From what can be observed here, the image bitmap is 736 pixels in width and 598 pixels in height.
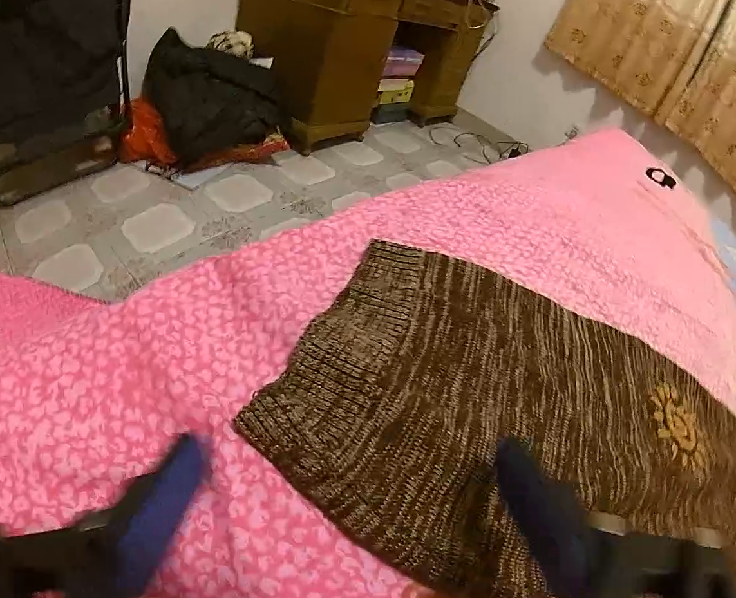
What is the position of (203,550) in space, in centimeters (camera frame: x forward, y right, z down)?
(8.2, -4.3, 6.6)

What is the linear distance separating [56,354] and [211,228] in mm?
972

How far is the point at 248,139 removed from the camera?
3.839ft

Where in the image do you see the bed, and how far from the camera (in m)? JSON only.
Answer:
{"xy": [20, 401], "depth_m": 0.087}

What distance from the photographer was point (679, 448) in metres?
0.15

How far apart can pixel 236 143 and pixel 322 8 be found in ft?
1.78

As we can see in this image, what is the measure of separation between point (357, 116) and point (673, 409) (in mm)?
1491

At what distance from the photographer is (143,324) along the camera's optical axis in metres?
0.12

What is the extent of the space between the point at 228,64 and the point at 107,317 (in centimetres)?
134.6

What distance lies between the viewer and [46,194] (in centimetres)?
92.2

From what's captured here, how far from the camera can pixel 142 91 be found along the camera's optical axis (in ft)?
3.68

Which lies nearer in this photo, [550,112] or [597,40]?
[597,40]

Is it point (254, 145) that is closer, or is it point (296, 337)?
point (296, 337)

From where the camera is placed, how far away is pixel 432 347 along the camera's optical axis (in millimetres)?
154

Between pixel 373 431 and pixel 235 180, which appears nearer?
pixel 373 431

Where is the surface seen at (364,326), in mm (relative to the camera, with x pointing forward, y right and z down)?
(153, -1, 11)

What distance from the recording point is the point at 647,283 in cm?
26.4

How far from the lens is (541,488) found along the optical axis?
8.2 centimetres
